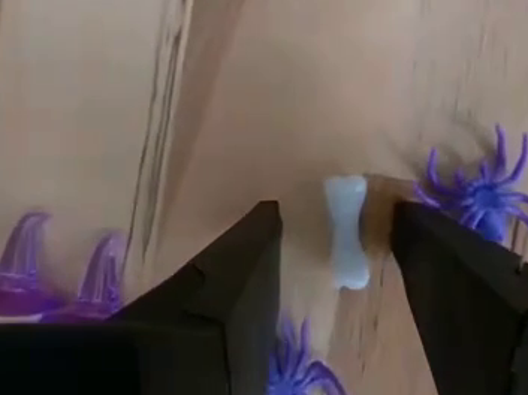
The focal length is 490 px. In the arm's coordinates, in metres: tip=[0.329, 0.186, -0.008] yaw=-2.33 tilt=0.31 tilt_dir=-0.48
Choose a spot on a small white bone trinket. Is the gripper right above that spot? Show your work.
Small white bone trinket: pixel (344, 232)
Spot straight below the gripper: (349, 219)
Offset right in the image ≈ 0.000 m
Offset up in the image ≈ -0.003 m
Image right, in the arm's axes = (cos(yaw), sin(yaw)) = (cos(-2.33), sin(-2.33)) = (-0.688, -0.725)
Image up, in the arm's axes = (-sin(yaw), cos(yaw)) = (0.725, -0.688)
Move = offset right × image right + offset up × image up = 0.000 × (-0.688, -0.725) + (-0.003) × (0.725, -0.688) = (-0.002, 0.002) m
New position = tip + move = (0.329, 0.186) + (-0.002, 0.002) = (0.327, 0.188) m
Length of the move = √((-0.002)² + 0.002²) = 0.003 m
Lined up (within 0.02 m)? 0.003 < 0.02, so yes
